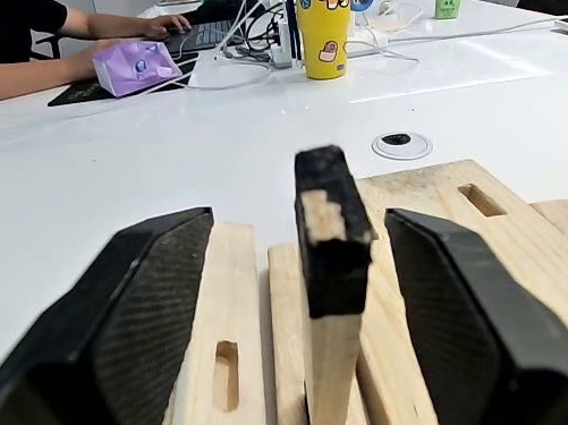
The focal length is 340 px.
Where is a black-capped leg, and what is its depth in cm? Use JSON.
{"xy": [331, 229], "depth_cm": 6.4}
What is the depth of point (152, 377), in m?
0.067
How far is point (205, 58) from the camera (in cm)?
76.6
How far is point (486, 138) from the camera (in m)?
0.347
